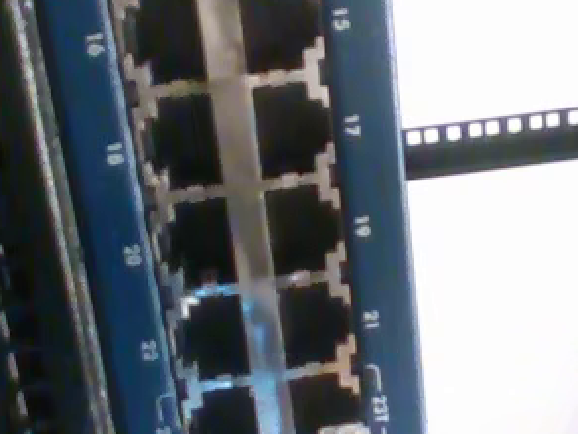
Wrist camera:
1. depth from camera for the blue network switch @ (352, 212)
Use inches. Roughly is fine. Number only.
6
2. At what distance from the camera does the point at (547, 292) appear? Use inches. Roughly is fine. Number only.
133
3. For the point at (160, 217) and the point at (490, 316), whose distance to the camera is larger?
point at (490, 316)
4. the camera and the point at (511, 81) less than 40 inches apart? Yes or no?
no
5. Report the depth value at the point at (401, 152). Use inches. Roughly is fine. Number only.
6
